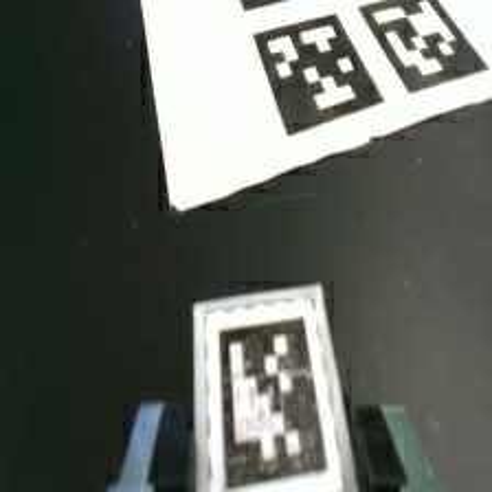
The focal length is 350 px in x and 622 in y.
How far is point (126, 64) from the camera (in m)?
0.165
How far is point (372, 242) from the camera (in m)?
0.127
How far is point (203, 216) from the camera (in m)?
0.130
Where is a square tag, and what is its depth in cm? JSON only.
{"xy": [317, 75], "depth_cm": 16.5}
